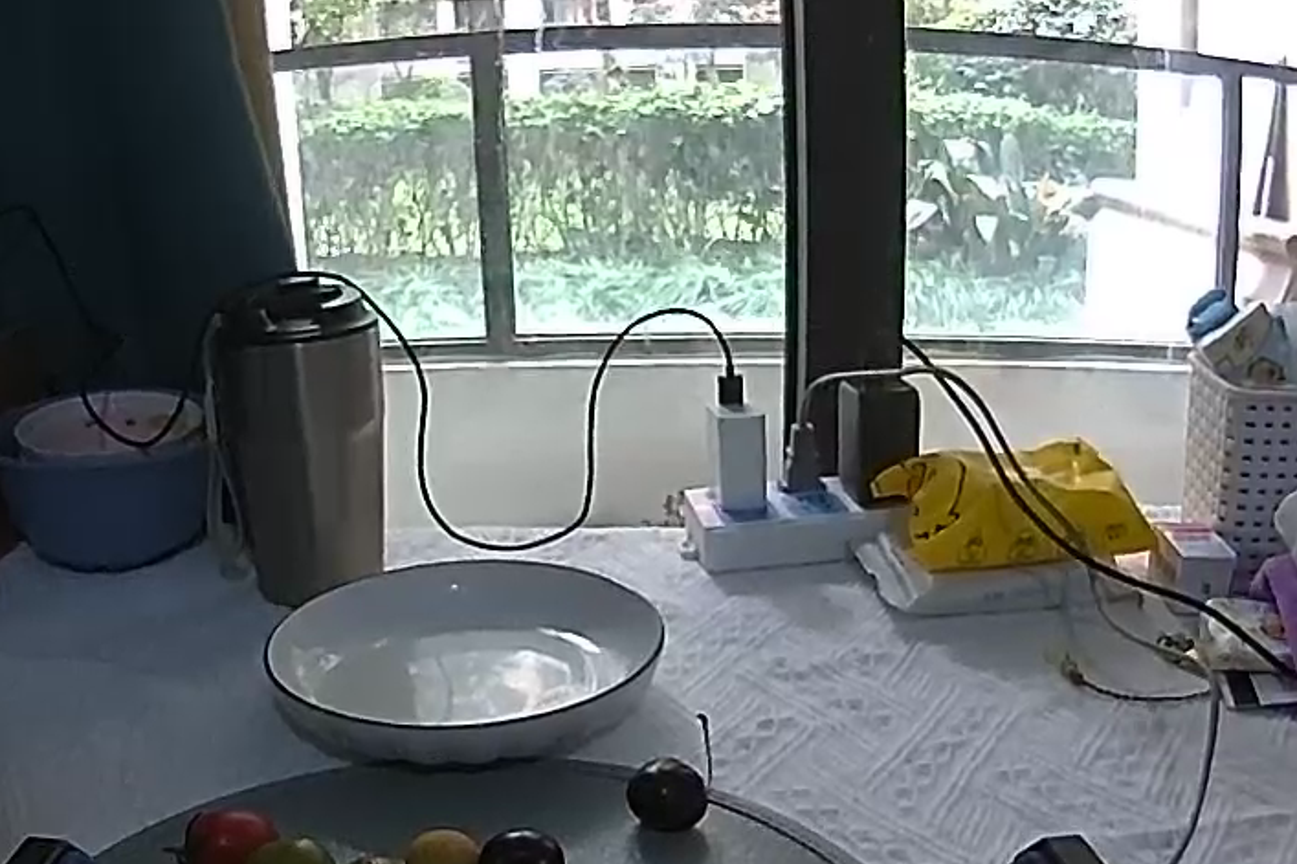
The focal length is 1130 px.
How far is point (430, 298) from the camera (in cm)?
219.8
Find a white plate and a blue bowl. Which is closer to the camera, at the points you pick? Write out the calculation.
White plate: pixel (430, 657), depth ≈ 53.9 cm
Blue bowl: pixel (112, 509), depth ≈ 62.0 cm
Compare the depths: 53.9 < 62.0
Closer to the camera: white plate
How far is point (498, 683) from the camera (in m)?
0.509
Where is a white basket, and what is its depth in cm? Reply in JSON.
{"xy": [1255, 443], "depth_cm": 51.6}
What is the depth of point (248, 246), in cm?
62.7
